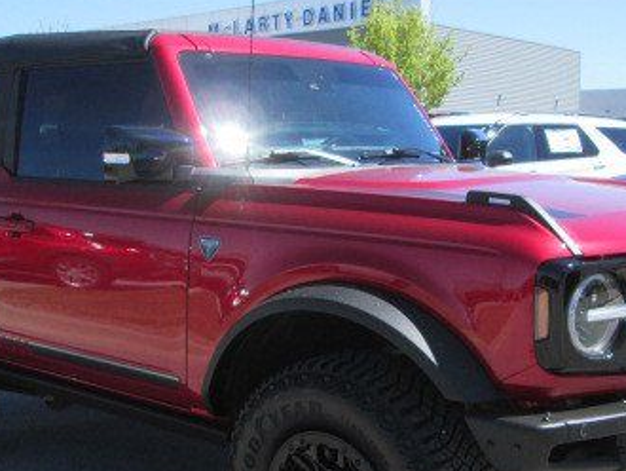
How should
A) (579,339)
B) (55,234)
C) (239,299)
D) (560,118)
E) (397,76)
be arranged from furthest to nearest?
(560,118), (397,76), (55,234), (239,299), (579,339)

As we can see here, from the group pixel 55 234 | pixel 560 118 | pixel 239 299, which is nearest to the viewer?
pixel 239 299

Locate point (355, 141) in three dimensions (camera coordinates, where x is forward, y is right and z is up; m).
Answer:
(4.10, 0.17, 0.38)

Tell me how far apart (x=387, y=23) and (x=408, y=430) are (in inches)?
1566

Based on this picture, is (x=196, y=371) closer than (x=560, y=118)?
Yes

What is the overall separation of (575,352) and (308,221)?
0.94 m

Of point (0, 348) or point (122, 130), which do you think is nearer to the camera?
point (122, 130)

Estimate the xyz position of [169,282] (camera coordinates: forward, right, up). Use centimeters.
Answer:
(355, -50, -16)

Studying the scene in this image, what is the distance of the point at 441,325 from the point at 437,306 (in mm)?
57

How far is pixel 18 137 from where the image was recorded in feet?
14.4

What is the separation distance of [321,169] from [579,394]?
1.30 meters

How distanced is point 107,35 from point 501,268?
2.06m

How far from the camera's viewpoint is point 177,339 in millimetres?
3544

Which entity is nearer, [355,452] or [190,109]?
[355,452]

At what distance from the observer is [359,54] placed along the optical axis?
4.68m

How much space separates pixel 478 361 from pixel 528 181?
103 cm

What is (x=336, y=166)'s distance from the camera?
3.77m

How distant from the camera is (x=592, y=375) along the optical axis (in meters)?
2.81

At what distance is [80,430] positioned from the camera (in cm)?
539

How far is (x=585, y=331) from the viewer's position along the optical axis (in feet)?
9.13

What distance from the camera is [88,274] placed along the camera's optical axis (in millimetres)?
3869

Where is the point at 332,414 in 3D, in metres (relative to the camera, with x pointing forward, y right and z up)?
(2.95, 0.06, -0.53)

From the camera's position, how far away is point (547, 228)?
110 inches
